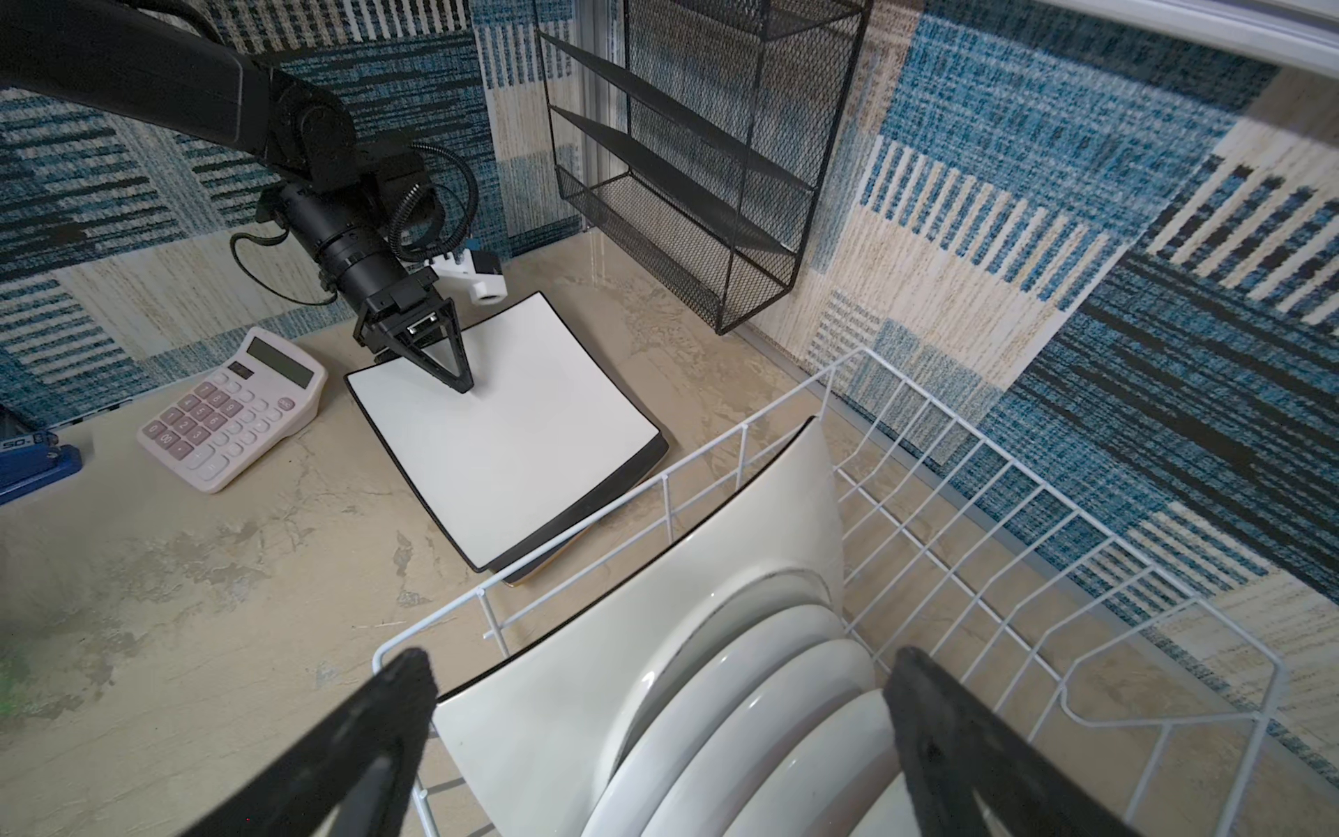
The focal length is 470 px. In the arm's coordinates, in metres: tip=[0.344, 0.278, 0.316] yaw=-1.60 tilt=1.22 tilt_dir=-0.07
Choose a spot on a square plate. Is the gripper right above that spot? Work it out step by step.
Square plate: pixel (616, 653)
Spot straight below the gripper: (630, 780)
Offset right in the picture ≈ -0.009 m
Offset up in the picture ≈ 0.035 m
Picture right, in the arm's axes = (cos(yaw), sin(yaw)) = (cos(-1.60), sin(-1.60)) = (-0.029, -1.000)
Picture up, in the arm's axes = (-sin(yaw), cos(yaw)) = (1.000, -0.029)
Move = offset right × picture right + offset up × picture up = -0.009 × (-0.029, -1.000) + 0.035 × (1.000, -0.029) = (0.035, 0.008) m
Target = tip + move = (0.344, 0.278) + (0.035, 0.008) = (0.379, 0.286) m
Length of the move = √(0.035² + 0.008²) = 0.036 m
Lined up (within 0.02 m)? 0.036 ≥ 0.02, so no
